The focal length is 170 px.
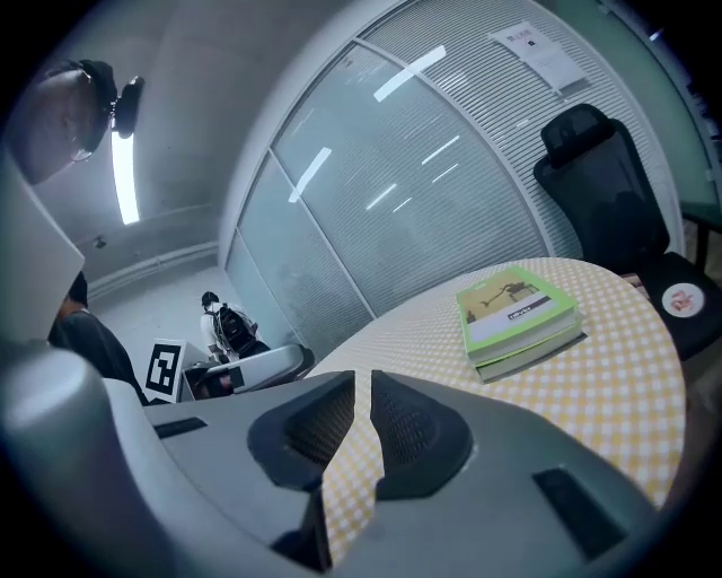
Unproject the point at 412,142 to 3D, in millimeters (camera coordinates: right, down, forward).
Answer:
(257, -741, 698)

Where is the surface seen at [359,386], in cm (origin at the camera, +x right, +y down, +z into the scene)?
(-0.7, 25.2, 40.1)

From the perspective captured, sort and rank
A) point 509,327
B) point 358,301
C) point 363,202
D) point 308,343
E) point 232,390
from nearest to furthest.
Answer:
point 232,390
point 509,327
point 363,202
point 358,301
point 308,343

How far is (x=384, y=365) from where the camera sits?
1.424 feet

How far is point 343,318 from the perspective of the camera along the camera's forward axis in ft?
4.476

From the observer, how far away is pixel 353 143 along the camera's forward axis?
0.836 m

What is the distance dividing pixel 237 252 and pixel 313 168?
5.402 ft

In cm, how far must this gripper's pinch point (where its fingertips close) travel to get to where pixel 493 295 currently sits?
31.0

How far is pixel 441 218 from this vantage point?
2.555 feet

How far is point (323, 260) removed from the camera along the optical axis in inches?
49.45

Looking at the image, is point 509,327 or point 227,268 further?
point 227,268

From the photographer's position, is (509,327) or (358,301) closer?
(509,327)

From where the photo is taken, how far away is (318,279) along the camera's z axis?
1348 millimetres

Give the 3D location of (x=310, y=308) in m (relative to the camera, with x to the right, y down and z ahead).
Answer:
(-0.472, 0.192, 1.532)

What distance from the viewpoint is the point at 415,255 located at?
2.995ft

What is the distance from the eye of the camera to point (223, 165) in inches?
59.19

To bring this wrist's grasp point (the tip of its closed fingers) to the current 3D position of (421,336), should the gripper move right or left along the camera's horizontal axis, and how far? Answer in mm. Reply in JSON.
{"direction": "right", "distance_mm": 174}

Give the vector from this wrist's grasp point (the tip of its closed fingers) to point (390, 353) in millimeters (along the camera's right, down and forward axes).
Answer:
(90, 138, 365)

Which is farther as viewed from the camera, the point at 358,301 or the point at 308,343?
the point at 308,343

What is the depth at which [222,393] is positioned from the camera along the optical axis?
0.401 ft

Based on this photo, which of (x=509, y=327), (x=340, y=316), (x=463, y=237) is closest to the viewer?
(x=509, y=327)

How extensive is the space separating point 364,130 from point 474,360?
116.4cm

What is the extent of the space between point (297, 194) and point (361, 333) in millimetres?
1108

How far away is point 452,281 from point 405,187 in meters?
0.536

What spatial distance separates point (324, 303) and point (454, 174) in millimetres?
1254

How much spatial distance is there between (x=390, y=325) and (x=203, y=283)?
3.099m

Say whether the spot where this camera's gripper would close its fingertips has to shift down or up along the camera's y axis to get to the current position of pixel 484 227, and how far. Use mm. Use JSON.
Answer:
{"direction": "up", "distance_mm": 343}
